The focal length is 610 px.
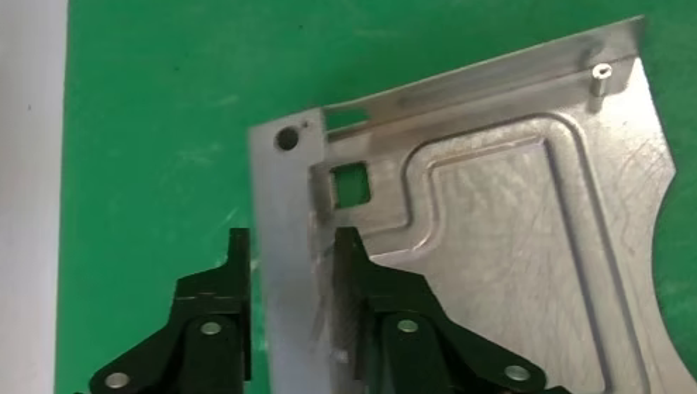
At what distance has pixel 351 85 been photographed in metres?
0.227

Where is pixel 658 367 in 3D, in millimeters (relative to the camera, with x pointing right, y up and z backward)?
(82, -46, -176)

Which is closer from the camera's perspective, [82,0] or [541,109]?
[541,109]

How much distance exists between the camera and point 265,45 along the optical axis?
0.243 m

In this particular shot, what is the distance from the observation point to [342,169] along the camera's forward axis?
0.687ft

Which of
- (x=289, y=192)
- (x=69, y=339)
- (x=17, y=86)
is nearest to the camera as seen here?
(x=289, y=192)

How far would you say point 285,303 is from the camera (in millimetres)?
169

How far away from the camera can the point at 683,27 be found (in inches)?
7.96

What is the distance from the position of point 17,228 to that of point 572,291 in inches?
13.91

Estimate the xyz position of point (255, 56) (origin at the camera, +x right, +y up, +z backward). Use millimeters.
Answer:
(-37, 55, -243)

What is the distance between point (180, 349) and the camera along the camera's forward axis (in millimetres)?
114

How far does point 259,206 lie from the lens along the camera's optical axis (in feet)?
0.592

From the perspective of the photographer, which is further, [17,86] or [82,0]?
[17,86]

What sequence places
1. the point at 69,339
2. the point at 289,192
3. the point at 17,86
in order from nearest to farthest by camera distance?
the point at 289,192 → the point at 69,339 → the point at 17,86

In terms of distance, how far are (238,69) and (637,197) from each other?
14.6 centimetres

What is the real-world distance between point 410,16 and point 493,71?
46mm

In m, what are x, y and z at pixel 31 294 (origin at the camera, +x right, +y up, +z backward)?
(-0.205, -0.063, -0.369)

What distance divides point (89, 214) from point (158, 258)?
0.134 ft

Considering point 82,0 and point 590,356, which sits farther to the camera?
point 82,0

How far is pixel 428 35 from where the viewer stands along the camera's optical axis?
0.225 meters

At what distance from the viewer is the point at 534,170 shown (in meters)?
0.198

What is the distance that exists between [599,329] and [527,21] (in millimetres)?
102

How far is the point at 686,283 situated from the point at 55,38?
42.2 cm
